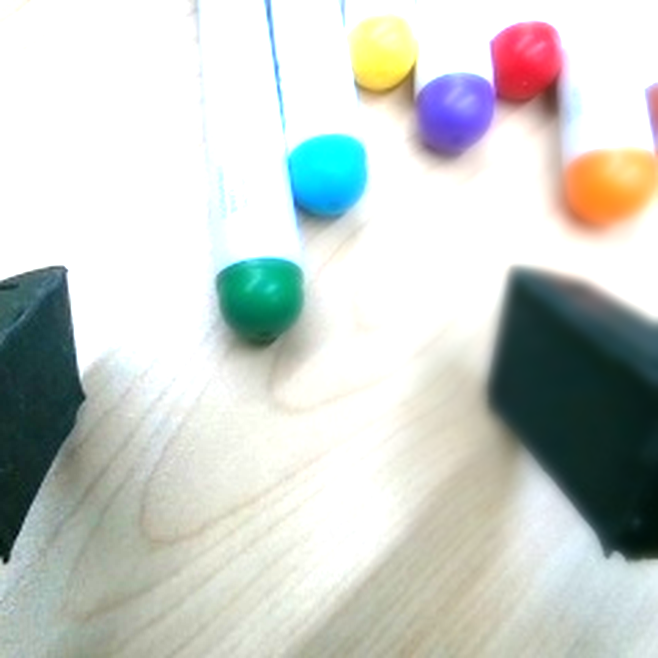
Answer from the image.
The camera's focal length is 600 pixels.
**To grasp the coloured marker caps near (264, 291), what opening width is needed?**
1.3 cm

